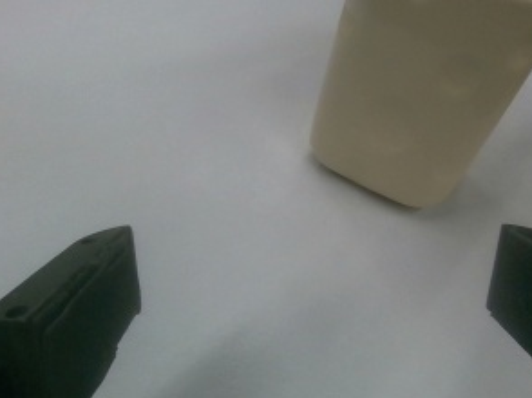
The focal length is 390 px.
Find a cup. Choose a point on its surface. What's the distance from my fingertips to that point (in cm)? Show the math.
Where the fingertips would meet: at (308, 243), depth ≈ 11.4 cm
Cup: at (426, 89), depth ≈ 16.2 cm
Ahead = object depth − fingertip depth = 16.2 − 11.4 = 4.8 cm
Right of the fingertips ≈ 5.3 cm
Down from the fingertips ≈ -6.0 cm
Distance = √(ahead² + right² + down²) = √(4.8² + 5.3² + (-6.0)²) = 9.3 cm
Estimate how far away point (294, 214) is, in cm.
19.6
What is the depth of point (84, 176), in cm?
18.9
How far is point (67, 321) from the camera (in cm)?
6.3
